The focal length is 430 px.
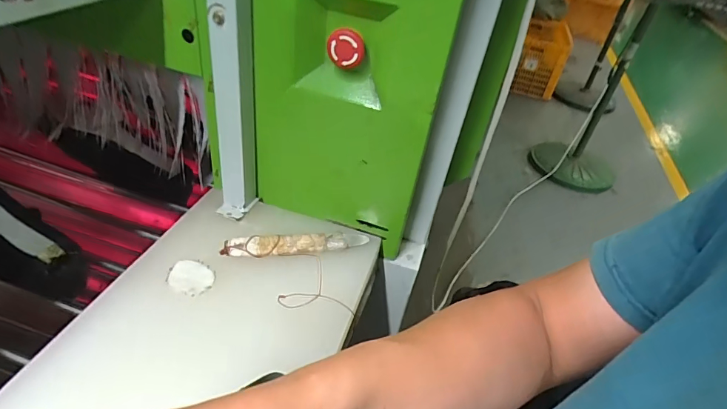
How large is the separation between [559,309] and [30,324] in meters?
0.728

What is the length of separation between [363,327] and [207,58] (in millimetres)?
379

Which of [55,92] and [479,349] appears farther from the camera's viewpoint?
[55,92]

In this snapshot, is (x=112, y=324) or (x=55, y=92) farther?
(x=55, y=92)

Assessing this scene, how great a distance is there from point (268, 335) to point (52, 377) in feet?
0.604

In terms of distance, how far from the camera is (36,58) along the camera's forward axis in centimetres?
55.4

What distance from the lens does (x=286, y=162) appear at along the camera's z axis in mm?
545

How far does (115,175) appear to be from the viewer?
2.058ft

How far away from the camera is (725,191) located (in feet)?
0.835

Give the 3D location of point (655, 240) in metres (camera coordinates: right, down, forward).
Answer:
(0.193, 0.024, 0.282)

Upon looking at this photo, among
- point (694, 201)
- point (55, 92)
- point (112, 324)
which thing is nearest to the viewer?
point (694, 201)

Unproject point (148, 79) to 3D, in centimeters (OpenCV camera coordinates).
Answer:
(-26.5, -15.4, 52.8)

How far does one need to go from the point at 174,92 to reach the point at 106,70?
94mm

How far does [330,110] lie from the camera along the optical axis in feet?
1.512

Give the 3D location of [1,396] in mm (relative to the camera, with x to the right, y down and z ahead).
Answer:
(-283, 151, 335)

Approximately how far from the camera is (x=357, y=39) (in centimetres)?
40.4

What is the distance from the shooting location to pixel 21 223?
482 mm

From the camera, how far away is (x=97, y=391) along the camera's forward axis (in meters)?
0.376

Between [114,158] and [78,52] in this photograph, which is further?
[114,158]

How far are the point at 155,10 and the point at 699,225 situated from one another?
0.508 meters

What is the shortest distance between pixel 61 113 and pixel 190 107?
0.620 ft

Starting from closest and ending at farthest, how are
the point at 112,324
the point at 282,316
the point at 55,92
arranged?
1. the point at 112,324
2. the point at 282,316
3. the point at 55,92

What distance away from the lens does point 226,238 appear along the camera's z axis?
1.605ft
